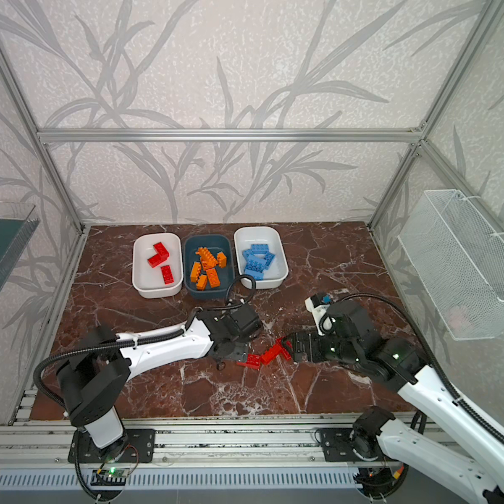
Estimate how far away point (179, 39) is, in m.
0.784
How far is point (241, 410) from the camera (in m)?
0.806
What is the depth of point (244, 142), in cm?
100.7
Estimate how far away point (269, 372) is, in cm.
86.6
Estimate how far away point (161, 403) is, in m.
0.816
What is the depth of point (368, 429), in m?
0.645
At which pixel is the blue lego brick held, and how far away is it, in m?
(256, 249), 1.132 m
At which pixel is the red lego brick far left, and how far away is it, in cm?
(156, 260), 109.5 cm
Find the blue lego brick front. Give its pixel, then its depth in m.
(269, 257), 1.091 m
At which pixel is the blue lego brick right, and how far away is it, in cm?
(247, 254), 110.7 cm
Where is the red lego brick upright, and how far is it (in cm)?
(162, 255), 109.1 cm
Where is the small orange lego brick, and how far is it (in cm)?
(221, 259), 106.9 cm
